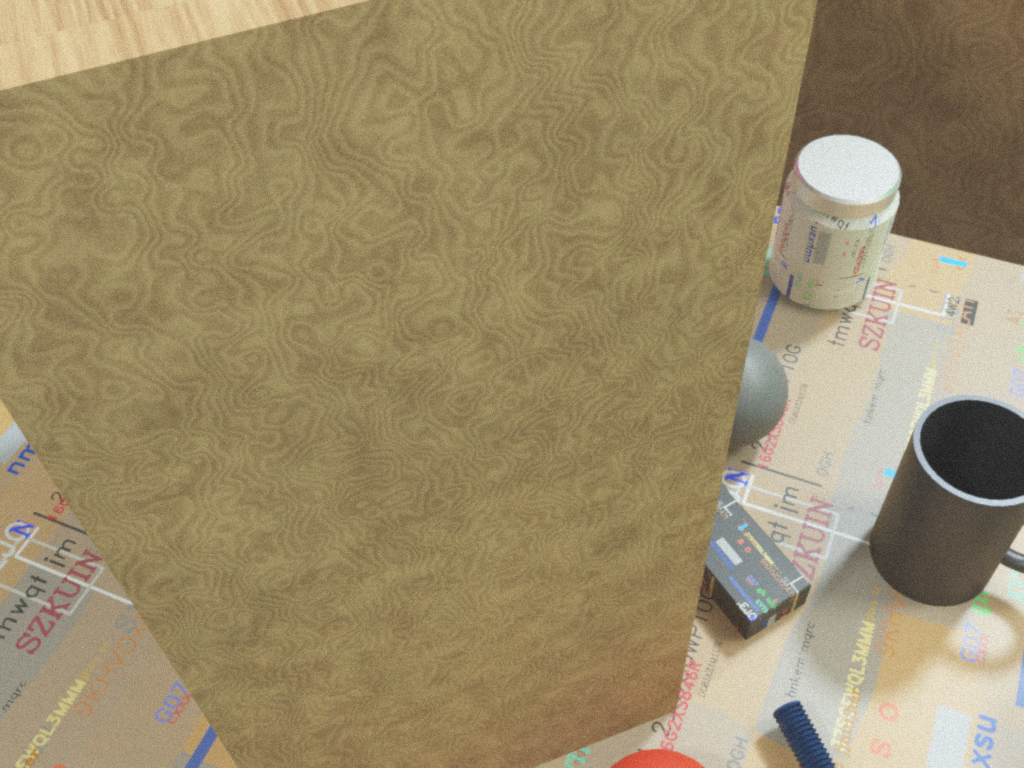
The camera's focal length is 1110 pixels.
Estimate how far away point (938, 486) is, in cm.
53.0
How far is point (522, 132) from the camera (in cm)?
24.8
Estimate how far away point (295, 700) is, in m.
0.407
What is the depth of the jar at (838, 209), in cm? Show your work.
Actual size ≈ 11.0 cm
Edges: (818, 308), (853, 136)
Apparent size = sqrt((853 - 818)^2 + (308 - 136)^2) = 176 px
Distance from the camera = focal length * actual size / apparent size = 1110 * 11.0 / 176 = 69.4 cm
